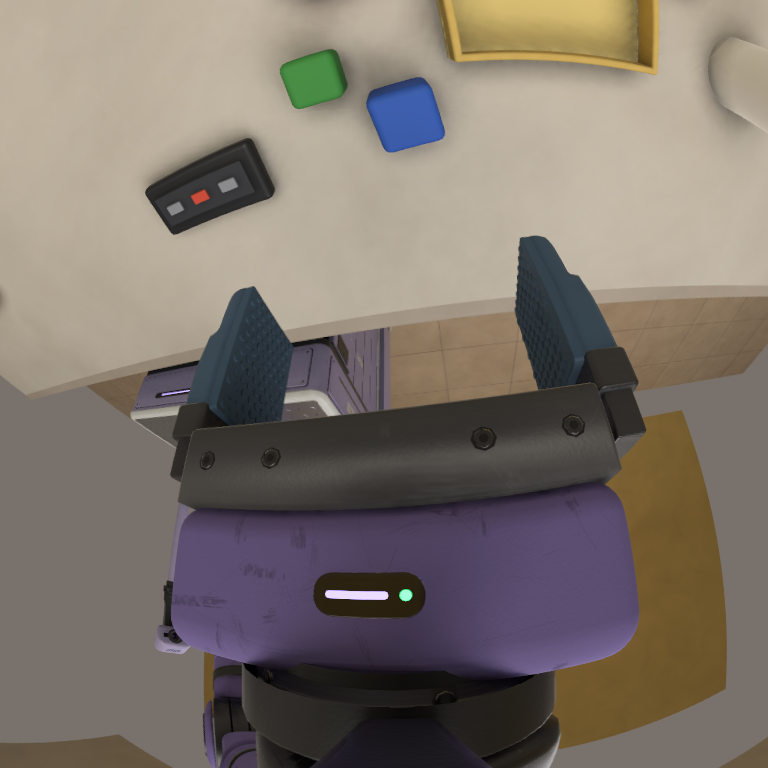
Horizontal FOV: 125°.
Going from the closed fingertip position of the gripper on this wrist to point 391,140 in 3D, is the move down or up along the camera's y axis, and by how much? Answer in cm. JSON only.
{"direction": "up", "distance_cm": 18.7}

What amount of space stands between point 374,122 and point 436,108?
56mm

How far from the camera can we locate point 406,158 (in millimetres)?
331

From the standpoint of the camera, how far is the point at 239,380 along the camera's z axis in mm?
106

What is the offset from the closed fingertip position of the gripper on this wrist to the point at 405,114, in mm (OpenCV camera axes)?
(16, -201, 115)

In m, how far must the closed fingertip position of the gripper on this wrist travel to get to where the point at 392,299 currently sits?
0.40

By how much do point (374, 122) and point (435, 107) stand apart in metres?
0.06

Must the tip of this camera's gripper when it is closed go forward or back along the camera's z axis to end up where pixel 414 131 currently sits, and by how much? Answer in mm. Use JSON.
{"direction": "forward", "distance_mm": 129}

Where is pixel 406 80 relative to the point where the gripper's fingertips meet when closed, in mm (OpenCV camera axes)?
(19, -255, 118)

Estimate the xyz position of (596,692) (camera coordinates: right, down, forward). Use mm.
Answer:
(1743, 2530, 1697)

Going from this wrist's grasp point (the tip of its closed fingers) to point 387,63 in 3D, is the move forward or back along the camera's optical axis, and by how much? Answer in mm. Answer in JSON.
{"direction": "forward", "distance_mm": 111}

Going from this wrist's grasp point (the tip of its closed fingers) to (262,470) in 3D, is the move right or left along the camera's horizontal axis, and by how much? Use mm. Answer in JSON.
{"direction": "left", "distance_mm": 28}

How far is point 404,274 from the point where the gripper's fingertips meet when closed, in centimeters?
37.1

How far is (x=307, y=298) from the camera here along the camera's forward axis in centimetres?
51.6

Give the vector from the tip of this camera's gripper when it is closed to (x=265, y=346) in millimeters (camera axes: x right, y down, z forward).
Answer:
(-47, 19, -2)

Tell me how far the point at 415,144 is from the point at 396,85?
0.06m

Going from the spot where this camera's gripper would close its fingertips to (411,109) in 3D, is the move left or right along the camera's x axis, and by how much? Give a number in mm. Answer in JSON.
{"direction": "right", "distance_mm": 21}

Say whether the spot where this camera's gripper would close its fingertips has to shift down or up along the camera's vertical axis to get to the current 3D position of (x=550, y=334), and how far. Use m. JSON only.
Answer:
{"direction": "down", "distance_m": 0.019}

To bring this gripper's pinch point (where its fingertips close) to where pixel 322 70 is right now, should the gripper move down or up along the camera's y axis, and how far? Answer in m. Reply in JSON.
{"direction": "up", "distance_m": 0.233}

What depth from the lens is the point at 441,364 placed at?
217.4 cm
